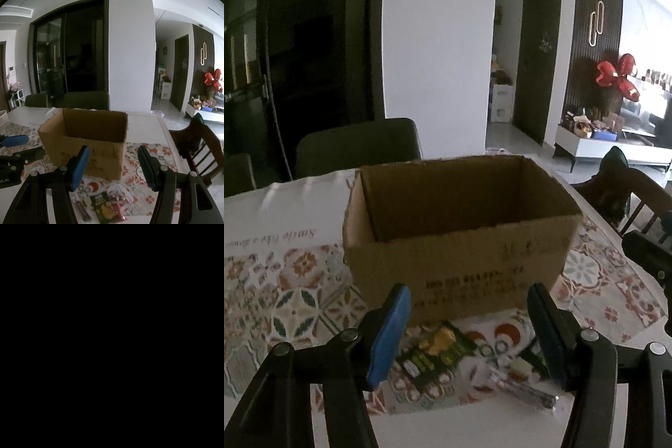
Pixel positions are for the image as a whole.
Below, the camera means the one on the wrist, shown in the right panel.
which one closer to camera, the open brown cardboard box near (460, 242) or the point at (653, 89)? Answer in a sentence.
The nearer to the camera, of the open brown cardboard box near (460, 242) and the point at (653, 89), is the open brown cardboard box near (460, 242).
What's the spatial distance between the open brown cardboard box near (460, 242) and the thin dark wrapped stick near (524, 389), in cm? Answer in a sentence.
The segment joining the open brown cardboard box near (460, 242) and the thin dark wrapped stick near (524, 389) has a length of 18.4 cm.
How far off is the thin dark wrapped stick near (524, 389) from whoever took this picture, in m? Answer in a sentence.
In camera coordinates, the thin dark wrapped stick near (524, 389) has a depth of 0.217 m.
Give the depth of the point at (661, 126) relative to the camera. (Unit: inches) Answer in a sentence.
The range from the camera to the point at (661, 126) is 90.1 in.
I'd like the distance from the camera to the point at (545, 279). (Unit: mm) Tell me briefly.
The point at (545, 279) sits 272 mm from the camera.
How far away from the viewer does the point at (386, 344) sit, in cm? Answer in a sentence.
From the lens, the point at (386, 344) is about 8.5 cm away.
